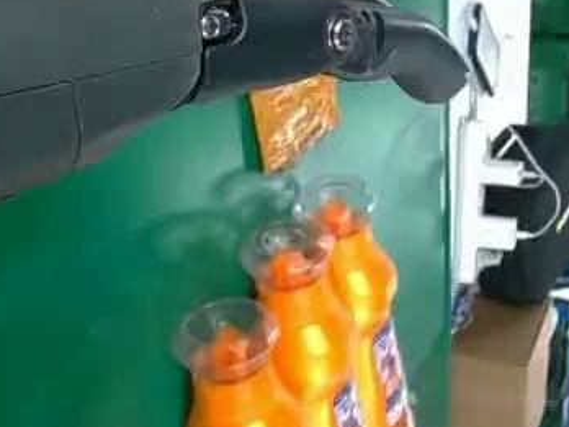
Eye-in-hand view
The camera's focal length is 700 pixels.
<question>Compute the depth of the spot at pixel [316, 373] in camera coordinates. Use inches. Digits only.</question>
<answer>18.7</answer>
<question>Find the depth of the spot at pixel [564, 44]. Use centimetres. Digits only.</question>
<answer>249.0</answer>
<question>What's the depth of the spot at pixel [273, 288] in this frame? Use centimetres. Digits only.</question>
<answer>46.9</answer>
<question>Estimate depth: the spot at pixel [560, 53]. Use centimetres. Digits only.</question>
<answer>248.9</answer>
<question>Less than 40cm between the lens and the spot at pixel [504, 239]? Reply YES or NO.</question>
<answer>NO</answer>
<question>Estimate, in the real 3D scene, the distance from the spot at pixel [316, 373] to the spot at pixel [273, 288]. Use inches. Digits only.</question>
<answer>2.6</answer>
